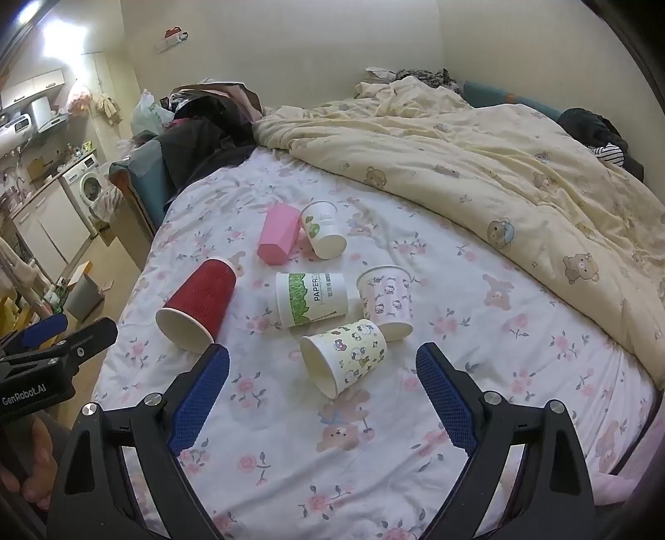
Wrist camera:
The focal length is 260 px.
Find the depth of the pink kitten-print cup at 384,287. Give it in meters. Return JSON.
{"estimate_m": 0.280}
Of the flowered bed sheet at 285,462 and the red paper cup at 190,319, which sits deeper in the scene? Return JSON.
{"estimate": "red paper cup"}
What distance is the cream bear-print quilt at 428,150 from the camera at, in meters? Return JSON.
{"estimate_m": 0.509}
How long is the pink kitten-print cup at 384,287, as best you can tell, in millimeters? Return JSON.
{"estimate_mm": 88}
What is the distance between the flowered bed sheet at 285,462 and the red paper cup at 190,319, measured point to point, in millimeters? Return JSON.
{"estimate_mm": 185}
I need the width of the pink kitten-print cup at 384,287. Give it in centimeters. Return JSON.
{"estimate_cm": 5.7}
